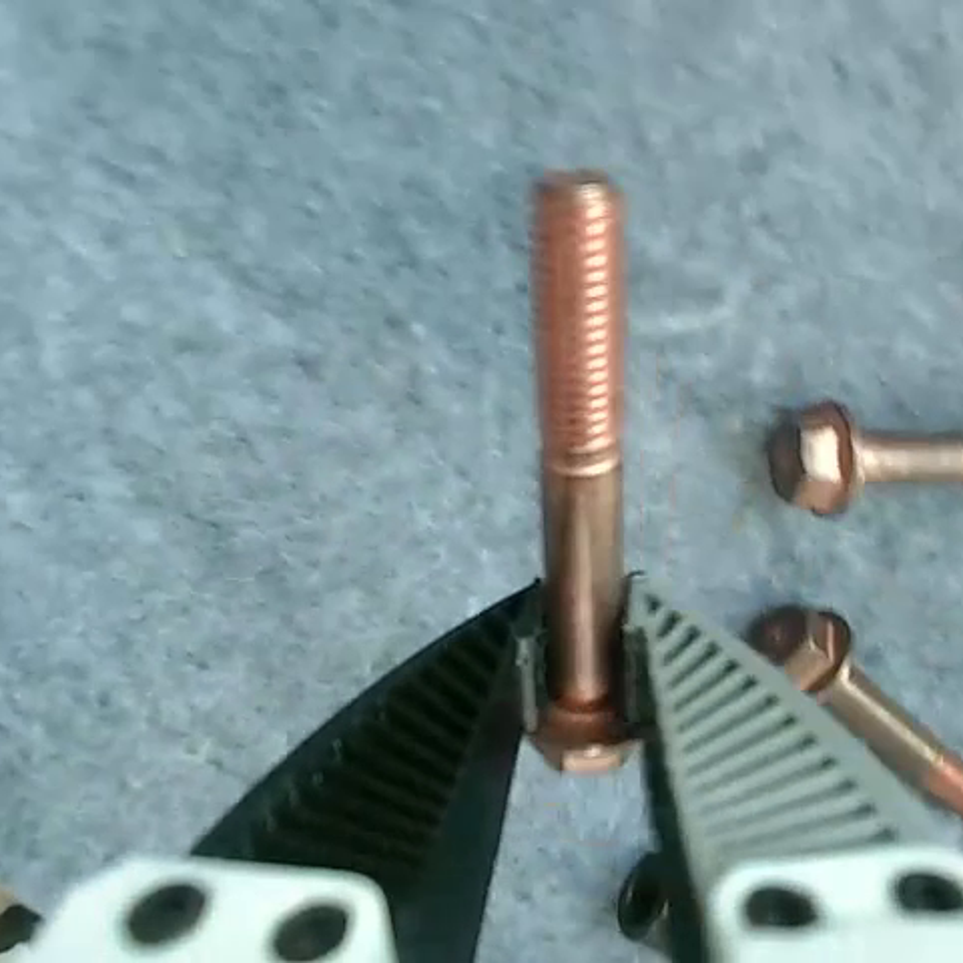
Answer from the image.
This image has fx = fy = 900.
### how long the copper bolt at pixel (578, 285) is? Roughly is fine. Spell it out.
seven centimetres

